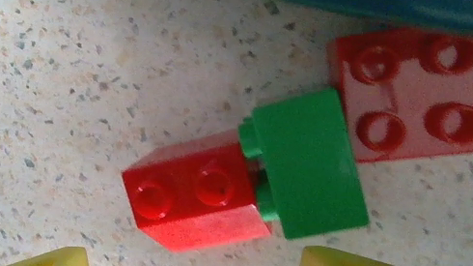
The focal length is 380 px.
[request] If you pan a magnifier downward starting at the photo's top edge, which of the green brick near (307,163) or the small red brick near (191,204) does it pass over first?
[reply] The green brick.
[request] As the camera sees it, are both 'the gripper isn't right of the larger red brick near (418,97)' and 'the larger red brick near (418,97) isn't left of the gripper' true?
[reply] Yes.
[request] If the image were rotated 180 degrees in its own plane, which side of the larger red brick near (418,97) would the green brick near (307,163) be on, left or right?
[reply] Right.
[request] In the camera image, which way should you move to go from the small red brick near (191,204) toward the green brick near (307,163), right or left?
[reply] Right.
